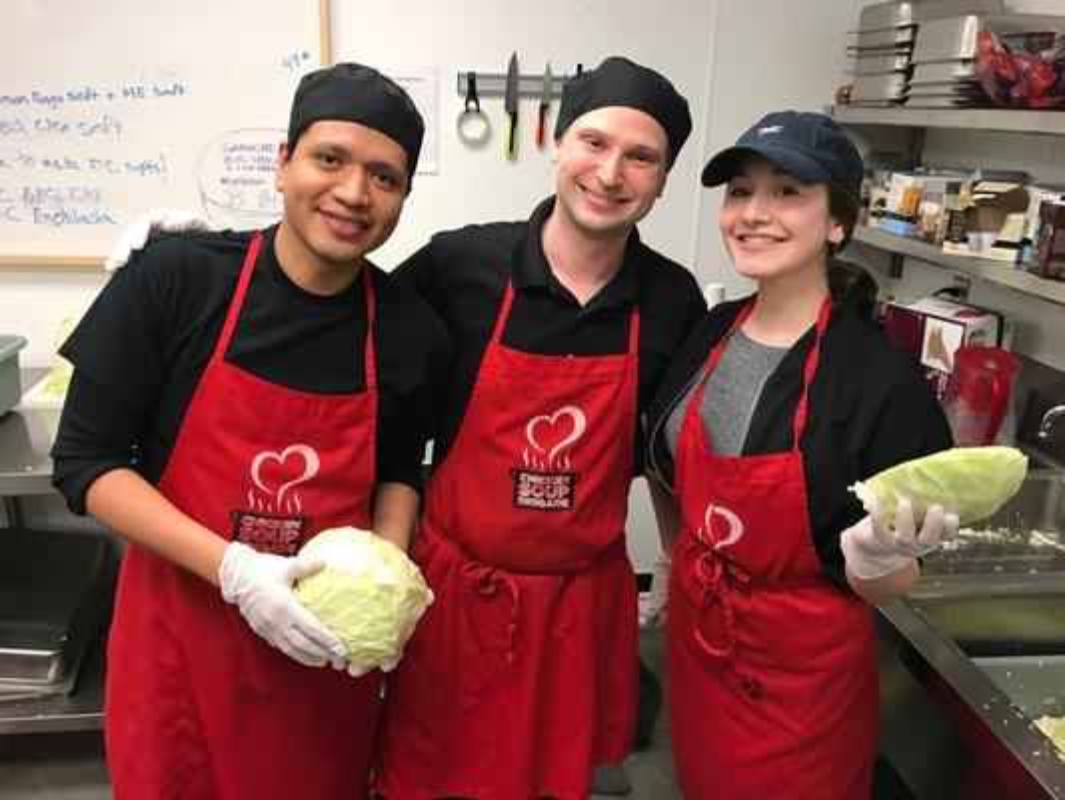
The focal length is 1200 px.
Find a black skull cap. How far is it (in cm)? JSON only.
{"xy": [626, 95], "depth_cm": 168.0}
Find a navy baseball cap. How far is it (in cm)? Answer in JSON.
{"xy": [794, 151], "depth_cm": 158.8}
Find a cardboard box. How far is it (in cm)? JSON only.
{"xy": [944, 333], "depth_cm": 231.0}
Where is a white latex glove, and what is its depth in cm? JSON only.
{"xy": [278, 603], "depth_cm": 146.0}
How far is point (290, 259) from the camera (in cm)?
156.6
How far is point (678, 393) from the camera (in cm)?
176.4
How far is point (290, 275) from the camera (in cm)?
156.6
